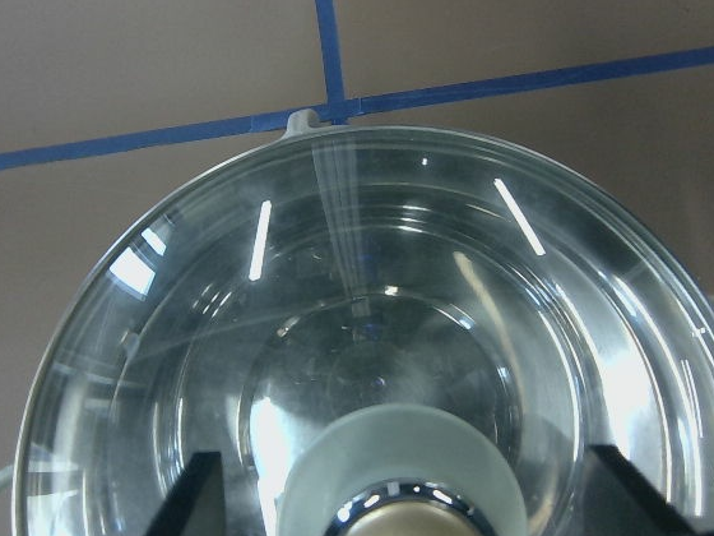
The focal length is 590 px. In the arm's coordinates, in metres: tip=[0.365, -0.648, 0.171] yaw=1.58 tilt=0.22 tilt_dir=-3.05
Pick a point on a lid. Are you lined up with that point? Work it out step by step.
Lid: at (319, 305)
Spot straight below the gripper: (399, 460)
Gap right in the picture ≈ -0.031 m
Gap up in the picture ≈ 0.043 m
Picture right, in the arm's axes = (cos(yaw), sin(yaw)) = (cos(1.58), sin(1.58)) = (-0.009, 1.000)
Picture up, in the arm's axes = (-sin(yaw), cos(yaw)) = (-1.000, -0.009)
Move = gap right * picture right + gap up * picture up = -0.031 * (-0.009, 1.000) + 0.043 * (-1.000, -0.009) = (-0.043, -0.031) m
Target = tip + move = (0.365, -0.648) + (-0.043, -0.031) = (0.322, -0.679) m
Distance to move = sqrt((-0.043)^2 + (-0.031)^2) = 0.053 m
Lined up (within 0.02 m)? 0.053 >= 0.02, so no
